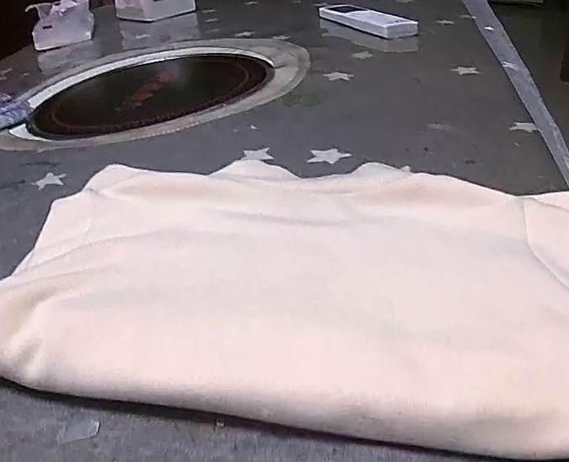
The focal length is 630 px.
Input: How far is the spot at pixel column 243, row 21 from where the picture was taken?
Output: Roughly 32.1 inches
Input: The spot at pixel column 314, row 204 and the spot at pixel column 12, row 13: which of them is farther from the lens?
Output: The spot at pixel column 12, row 13
Input: Can you tell how far the spot at pixel column 185, row 115 is from the camera?
Output: Roughly 20.2 inches
Input: How far is the spot at pixel column 243, row 21 located from the spot at pixel column 385, row 401?
Output: Roughly 28.3 inches
Input: How far does the camera sit from the spot at pixel column 220, row 276?
Output: Roughly 9.9 inches
Input: How far does the camera sit from the spot at pixel column 385, row 401?
Output: Roughly 7.5 inches
Input: Determine the distance from the spot at pixel column 12, row 13 to the spot at pixel column 220, row 276.
Output: Roughly 165.8 inches
Input: Find the depth of the spot at pixel column 462, row 78.
Output: Roughly 20.9 inches
